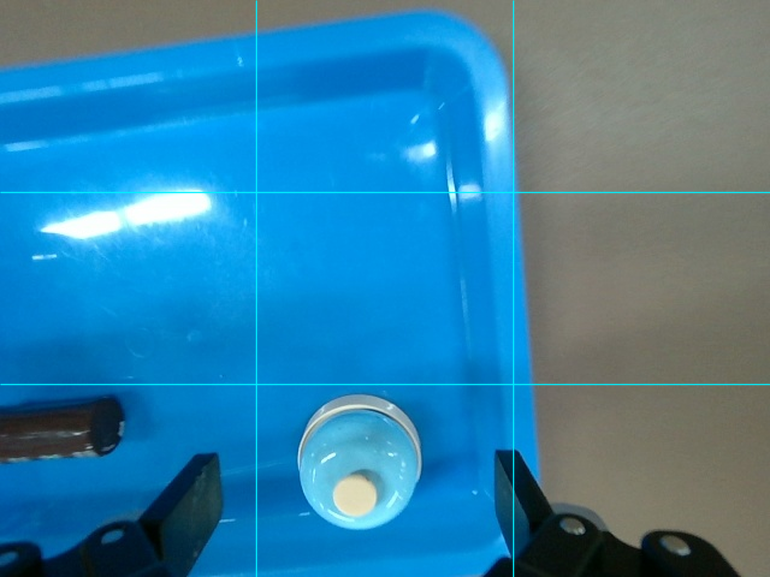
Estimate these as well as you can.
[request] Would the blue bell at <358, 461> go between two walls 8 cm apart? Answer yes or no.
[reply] yes
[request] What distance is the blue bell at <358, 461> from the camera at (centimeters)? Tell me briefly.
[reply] 21.7 cm or so.
